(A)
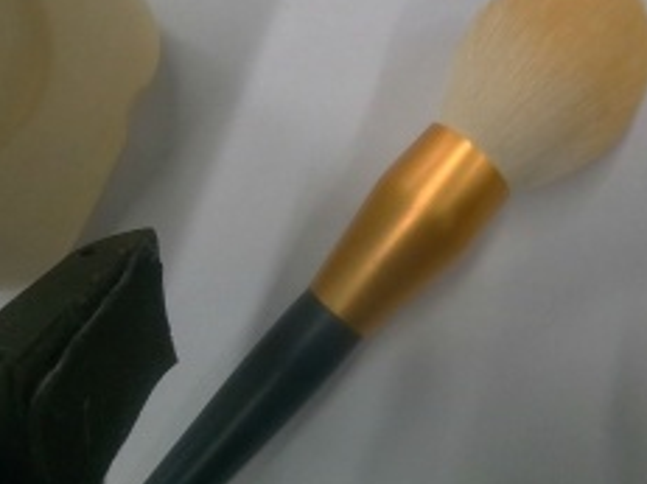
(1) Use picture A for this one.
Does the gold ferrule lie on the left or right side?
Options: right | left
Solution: right
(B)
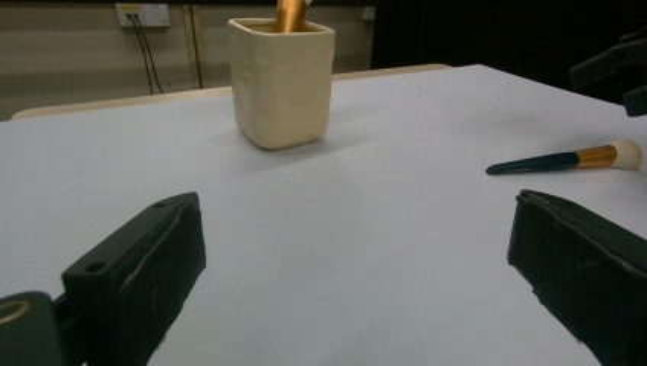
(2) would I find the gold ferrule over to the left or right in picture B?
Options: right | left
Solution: right
